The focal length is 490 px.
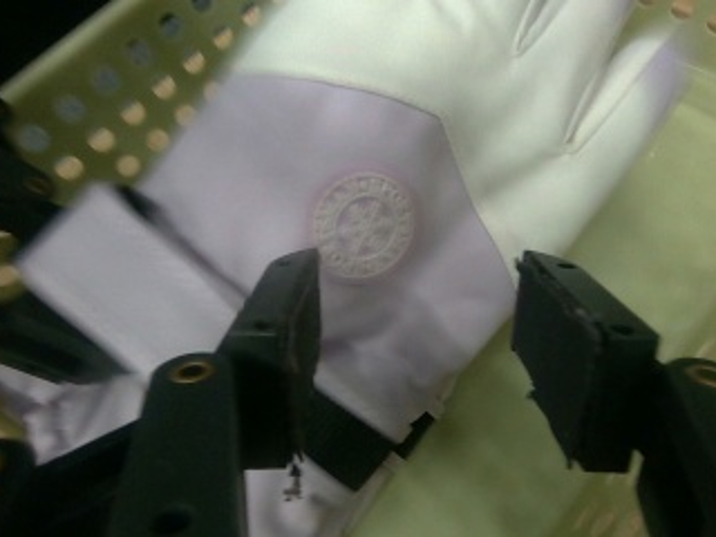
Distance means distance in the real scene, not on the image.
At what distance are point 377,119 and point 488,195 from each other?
3.5 centimetres

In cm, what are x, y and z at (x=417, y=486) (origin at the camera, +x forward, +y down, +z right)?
(15.6, 7.0, 1.9)

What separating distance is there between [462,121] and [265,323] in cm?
8.0

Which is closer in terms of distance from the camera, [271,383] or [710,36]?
[271,383]

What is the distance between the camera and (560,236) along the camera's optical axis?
0.131 metres

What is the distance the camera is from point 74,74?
161 millimetres

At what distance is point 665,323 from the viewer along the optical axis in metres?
0.162

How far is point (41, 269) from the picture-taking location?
0.111m

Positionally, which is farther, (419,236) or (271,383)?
(419,236)

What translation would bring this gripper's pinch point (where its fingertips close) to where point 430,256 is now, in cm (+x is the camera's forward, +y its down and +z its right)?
(0.9, -0.9, 0.6)

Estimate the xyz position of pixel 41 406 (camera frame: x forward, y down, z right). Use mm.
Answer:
(140, 39, -90)

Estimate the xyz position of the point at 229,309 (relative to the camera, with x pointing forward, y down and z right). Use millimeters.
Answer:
(98, 8, -26)

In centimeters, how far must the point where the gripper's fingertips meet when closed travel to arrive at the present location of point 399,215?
1.9

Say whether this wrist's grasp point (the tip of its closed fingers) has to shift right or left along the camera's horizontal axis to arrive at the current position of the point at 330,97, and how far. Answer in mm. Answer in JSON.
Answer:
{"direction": "left", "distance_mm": 18}

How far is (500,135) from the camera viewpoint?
0.128 meters

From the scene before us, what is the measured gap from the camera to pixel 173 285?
0.097m

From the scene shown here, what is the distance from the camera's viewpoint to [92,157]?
17.6cm

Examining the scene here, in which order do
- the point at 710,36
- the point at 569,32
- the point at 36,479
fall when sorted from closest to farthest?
the point at 36,479 → the point at 569,32 → the point at 710,36

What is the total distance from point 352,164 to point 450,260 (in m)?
0.035

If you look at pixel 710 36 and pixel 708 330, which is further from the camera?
pixel 710 36

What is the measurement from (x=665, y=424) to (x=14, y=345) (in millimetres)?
133

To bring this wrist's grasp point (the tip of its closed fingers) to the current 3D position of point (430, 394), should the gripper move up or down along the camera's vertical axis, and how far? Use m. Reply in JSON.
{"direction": "down", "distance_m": 0.026}

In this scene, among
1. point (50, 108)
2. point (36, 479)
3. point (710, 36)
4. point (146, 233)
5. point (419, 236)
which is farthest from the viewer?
point (710, 36)

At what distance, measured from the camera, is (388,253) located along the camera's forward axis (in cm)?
11.5

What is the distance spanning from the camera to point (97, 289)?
0.358ft

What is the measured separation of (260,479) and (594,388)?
0.215ft

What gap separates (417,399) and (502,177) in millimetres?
61
